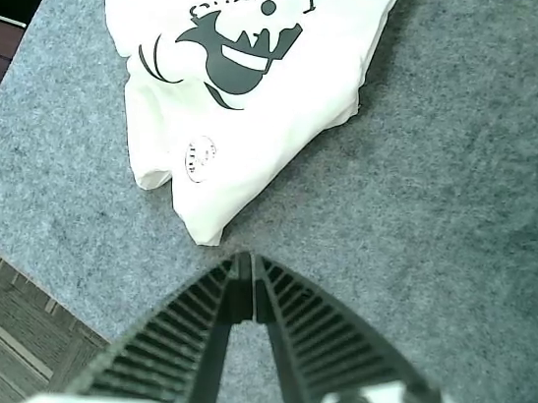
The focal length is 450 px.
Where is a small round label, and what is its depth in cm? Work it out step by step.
Pixel: (202, 149)
Opposite edges: (191, 179), (207, 138)
Span in the image = √((207 − 191)² + (179 − 138)²) = 44 px
Actual span ≈ 2.4 cm
Distance from the camera = focal length × actual span ÷ span in the image = 450 × 2.4 ÷ 44 = 24.5 cm
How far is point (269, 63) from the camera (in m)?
0.24
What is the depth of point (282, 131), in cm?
22.9
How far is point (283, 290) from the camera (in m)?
0.12
